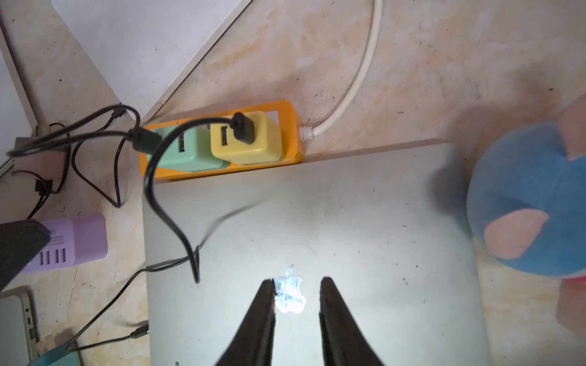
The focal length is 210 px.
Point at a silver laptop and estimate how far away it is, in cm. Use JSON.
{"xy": [316, 206], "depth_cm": 18.2}
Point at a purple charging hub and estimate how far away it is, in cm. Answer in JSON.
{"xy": [75, 241], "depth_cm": 21.6}
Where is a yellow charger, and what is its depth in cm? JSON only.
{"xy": [264, 143], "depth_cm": 13.1}
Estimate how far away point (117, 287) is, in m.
0.237
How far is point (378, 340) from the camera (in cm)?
16.6
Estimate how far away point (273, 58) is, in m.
0.215
